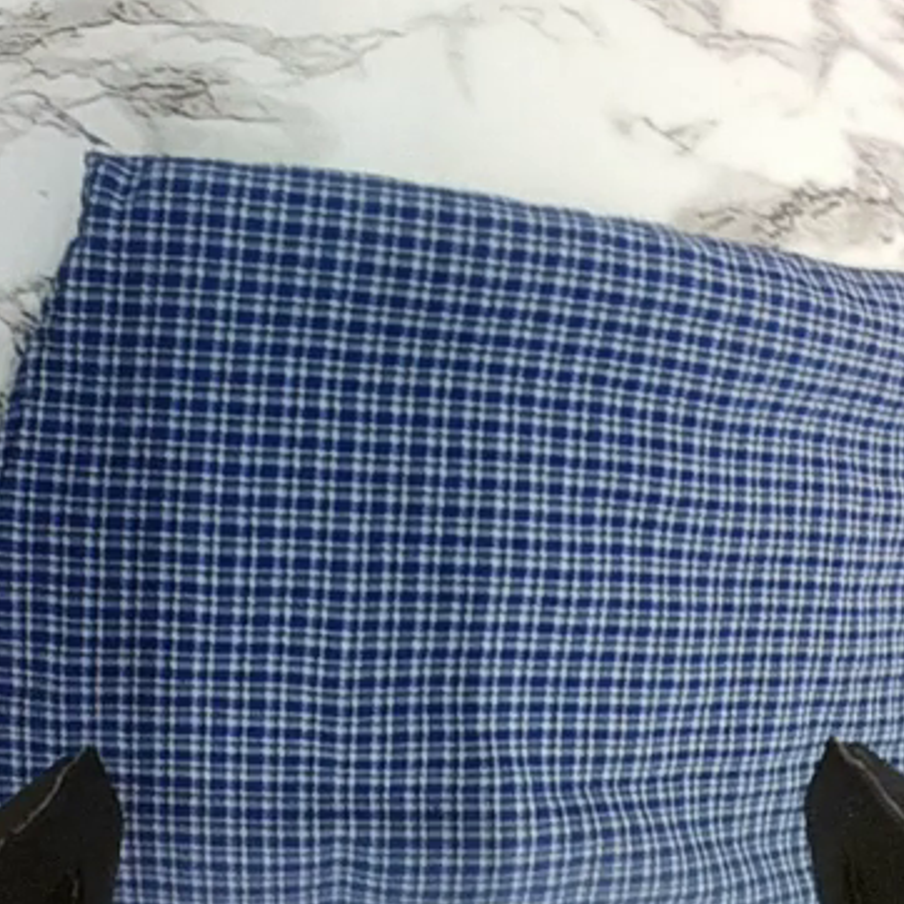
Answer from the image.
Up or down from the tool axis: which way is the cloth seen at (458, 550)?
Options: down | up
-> down
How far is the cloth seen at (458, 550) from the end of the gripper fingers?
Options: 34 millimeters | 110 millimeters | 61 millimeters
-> 110 millimeters
